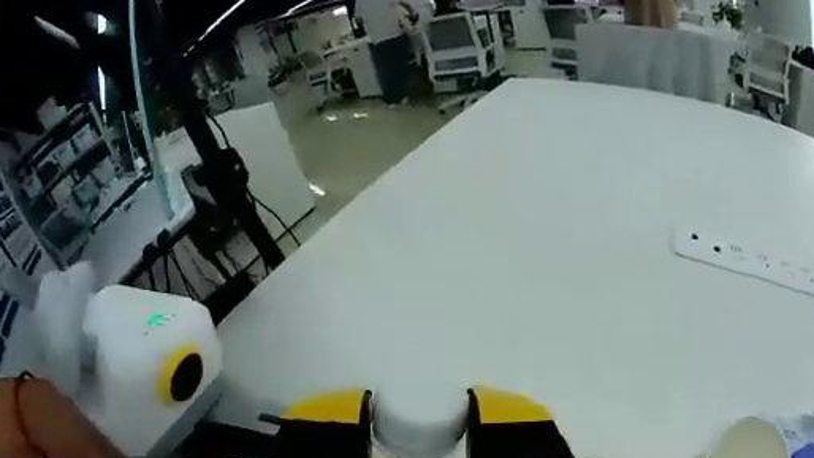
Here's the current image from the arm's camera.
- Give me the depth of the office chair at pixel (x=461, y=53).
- Approximately 2329 mm.
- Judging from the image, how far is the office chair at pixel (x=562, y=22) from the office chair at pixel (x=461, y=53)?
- Approximately 850 mm.
